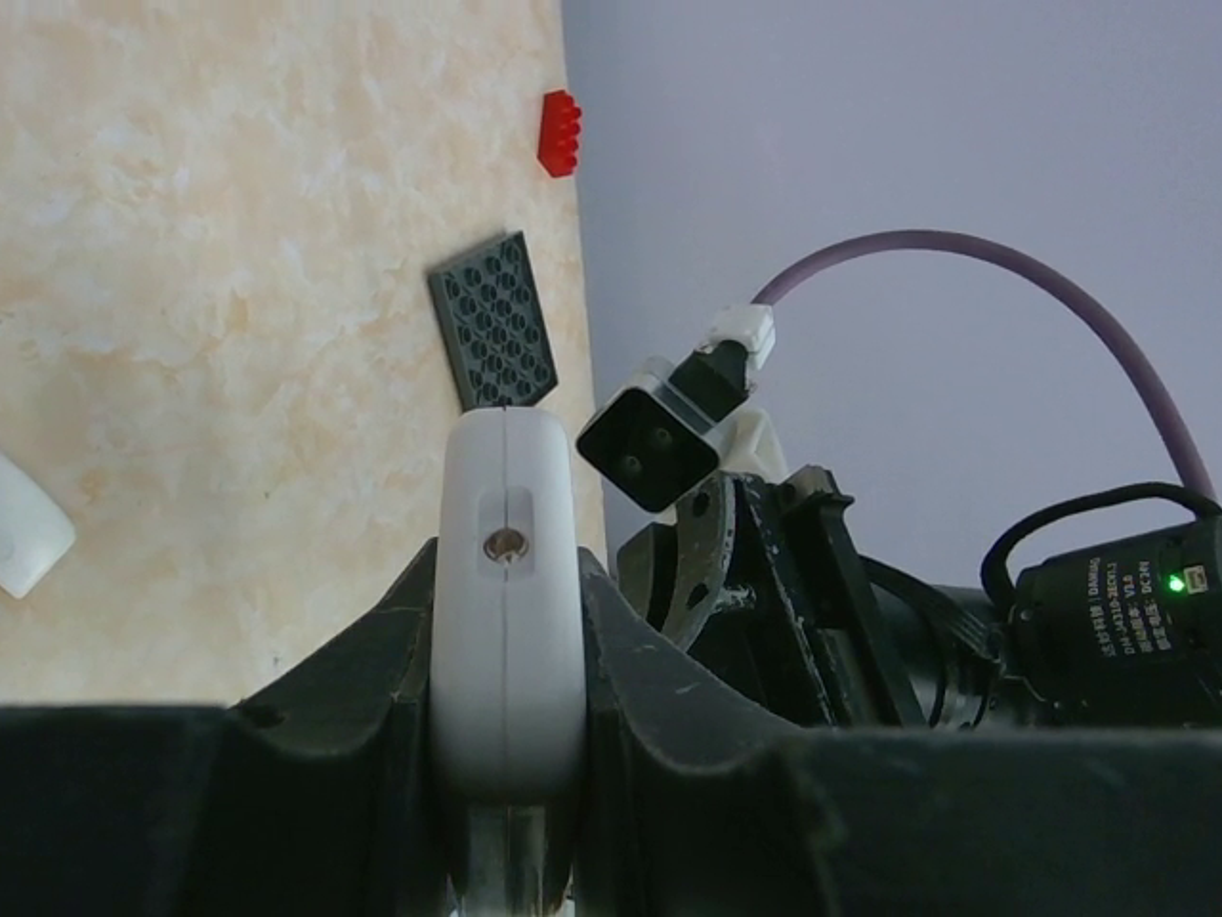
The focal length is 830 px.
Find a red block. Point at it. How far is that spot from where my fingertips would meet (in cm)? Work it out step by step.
Where the fingertips would meet: at (507, 566), depth ≈ 14.9 cm
Red block: at (558, 119), depth ≈ 69.7 cm
Ahead = object depth − fingertip depth = 69.7 − 14.9 = 54.8 cm
Right of the fingertips ≈ 4.3 cm
Down from the fingertips ≈ -30.7 cm
Total distance = √(ahead² + right² + down²) = √(54.8² + 4.3² + (-30.7)²) = 63.0 cm
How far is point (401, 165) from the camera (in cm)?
52.6
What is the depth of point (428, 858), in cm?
9.1
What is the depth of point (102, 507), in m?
0.338
